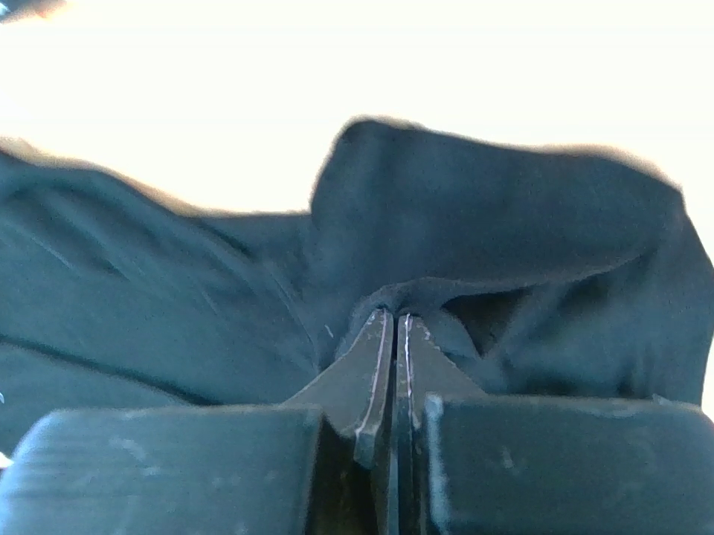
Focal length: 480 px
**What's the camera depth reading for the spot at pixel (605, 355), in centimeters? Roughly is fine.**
22 cm

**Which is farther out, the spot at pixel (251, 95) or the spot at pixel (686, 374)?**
the spot at pixel (251, 95)

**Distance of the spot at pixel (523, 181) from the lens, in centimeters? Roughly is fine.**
22 cm

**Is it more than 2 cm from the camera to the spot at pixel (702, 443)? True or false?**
true

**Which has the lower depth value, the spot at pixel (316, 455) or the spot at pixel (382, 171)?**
the spot at pixel (316, 455)

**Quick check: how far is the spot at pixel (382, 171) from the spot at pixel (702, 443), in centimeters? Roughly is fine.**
23 cm

